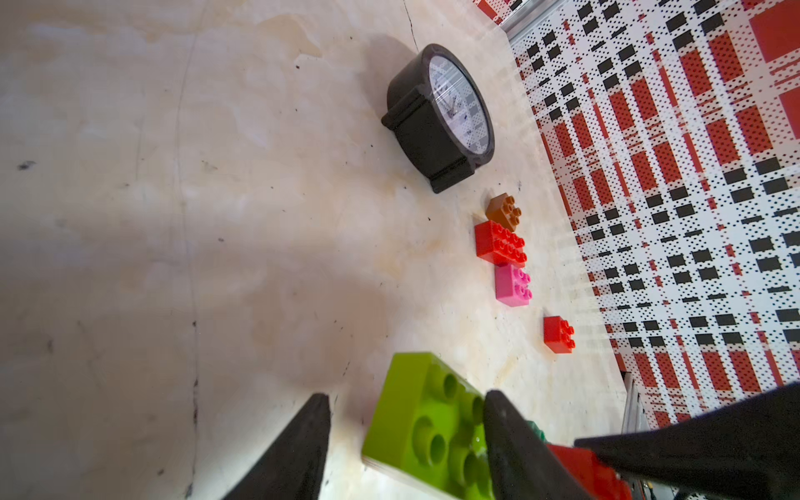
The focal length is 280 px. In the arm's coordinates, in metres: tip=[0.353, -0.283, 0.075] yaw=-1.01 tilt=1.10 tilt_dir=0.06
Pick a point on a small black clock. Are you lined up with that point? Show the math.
Small black clock: at (437, 120)
Going straight down, the gripper lands at: (404, 406)
Gap right in the image ≈ 0.052 m
Gap up in the image ≈ 0.175 m
Image right, in the arm's axes = (cos(yaw), sin(yaw)) = (cos(-1.01), sin(-1.01)) = (0.532, -0.847)
Image up, in the arm's axes = (-sin(yaw), cos(yaw)) = (0.847, 0.532)
Move = gap right × image right + gap up × image up = 0.052 × (0.532, -0.847) + 0.175 × (0.847, 0.532) = (0.176, 0.049) m
Target = tip + move = (0.353, -0.283) + (0.176, 0.049) = (0.529, -0.234) m
Distance to move = √(0.176² + 0.049²) = 0.183 m
Lined up (within 0.02 m)? 0.183 ≥ 0.02, so no
